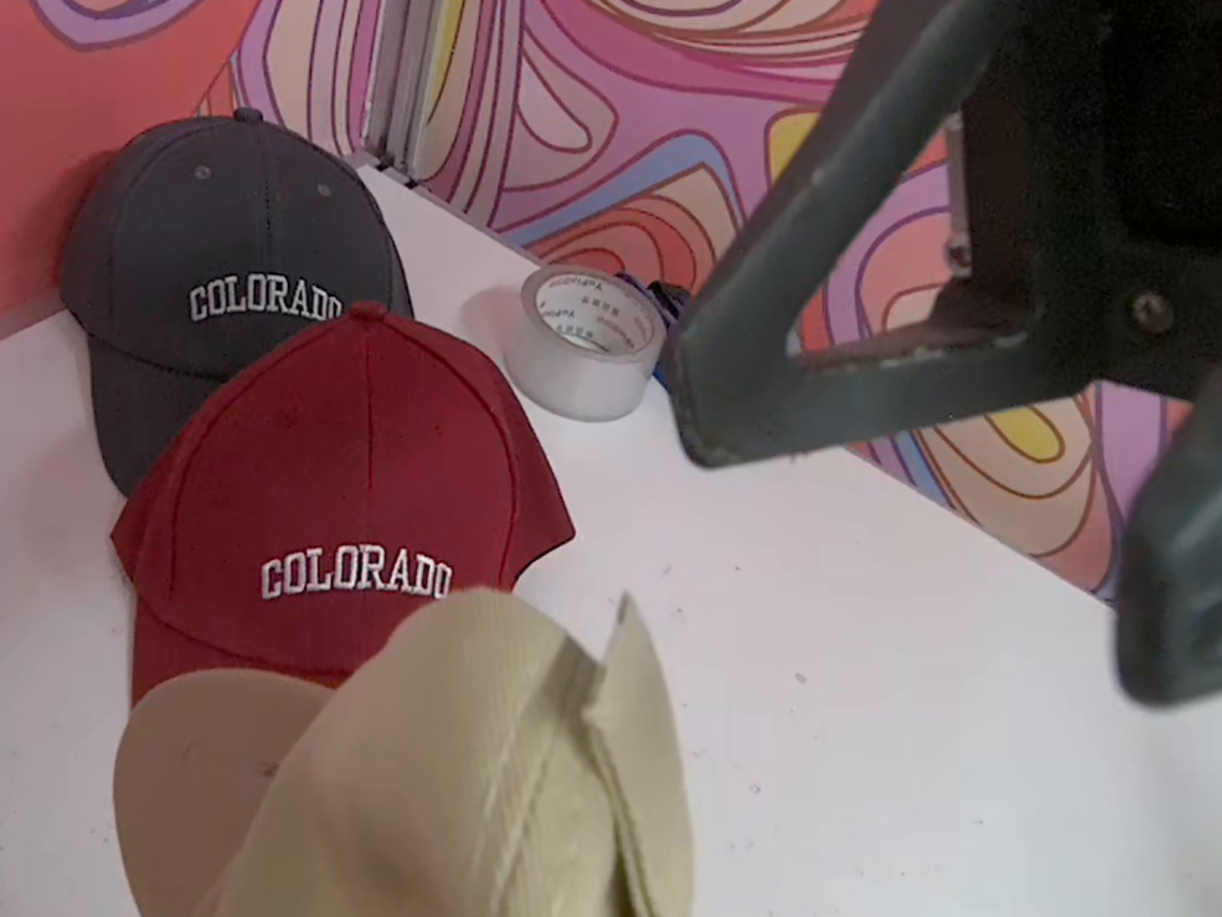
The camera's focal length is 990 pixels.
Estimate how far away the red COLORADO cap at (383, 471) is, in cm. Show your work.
Actual size ≈ 18.9 cm
Edge pixels: (138, 609), (516, 397)
Size in pixels = √((516 − 138)² + (609 − 397)²) = 433 px
Depth = focal length × actual size ÷ size in pixels = 990 × 18.9 ÷ 433 = 43.2 cm
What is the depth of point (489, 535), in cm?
44.6
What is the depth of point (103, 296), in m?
0.52
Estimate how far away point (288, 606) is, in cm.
40.0
